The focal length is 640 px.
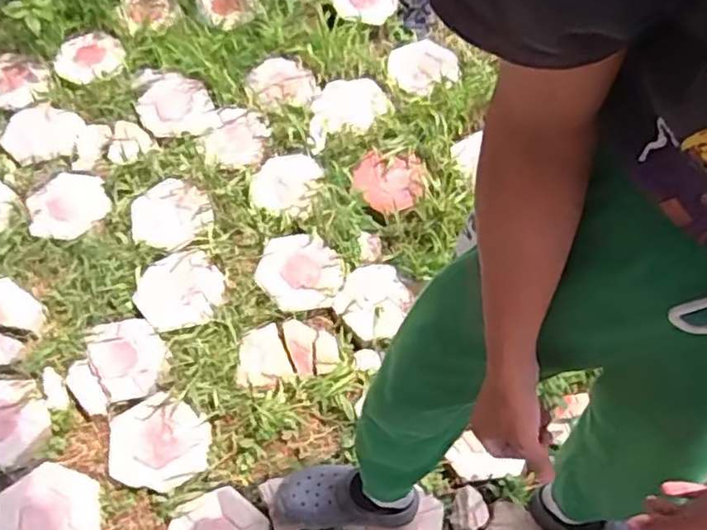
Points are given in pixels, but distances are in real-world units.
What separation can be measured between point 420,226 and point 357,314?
0.908ft

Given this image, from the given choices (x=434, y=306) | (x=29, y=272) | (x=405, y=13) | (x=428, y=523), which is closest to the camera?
(x=434, y=306)

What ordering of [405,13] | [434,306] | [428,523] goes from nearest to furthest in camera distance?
[434,306] < [428,523] < [405,13]

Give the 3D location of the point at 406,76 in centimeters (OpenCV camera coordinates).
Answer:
(14.8, -51.1, 179.2)

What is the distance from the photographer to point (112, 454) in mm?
1291

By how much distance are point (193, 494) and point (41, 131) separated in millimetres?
1025

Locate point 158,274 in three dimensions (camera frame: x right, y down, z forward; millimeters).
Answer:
(-443, 26, 1474)

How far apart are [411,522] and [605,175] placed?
94.7 centimetres

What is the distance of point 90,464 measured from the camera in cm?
130.5

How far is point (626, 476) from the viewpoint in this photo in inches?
32.50

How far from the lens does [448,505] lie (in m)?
1.236

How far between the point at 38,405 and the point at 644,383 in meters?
1.232

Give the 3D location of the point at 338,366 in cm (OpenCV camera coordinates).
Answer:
(-3.3, 22.5, 137.9)

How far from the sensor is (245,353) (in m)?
1.394

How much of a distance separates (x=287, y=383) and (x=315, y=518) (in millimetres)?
307

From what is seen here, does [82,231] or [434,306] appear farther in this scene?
[82,231]

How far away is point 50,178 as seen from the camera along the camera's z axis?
1637 mm

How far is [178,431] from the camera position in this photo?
130.8cm

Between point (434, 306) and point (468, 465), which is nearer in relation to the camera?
point (434, 306)

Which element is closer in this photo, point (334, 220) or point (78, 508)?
point (78, 508)

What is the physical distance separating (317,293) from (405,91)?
2.099 feet

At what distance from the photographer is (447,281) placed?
64.3 centimetres

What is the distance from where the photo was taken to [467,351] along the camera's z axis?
68.0 cm
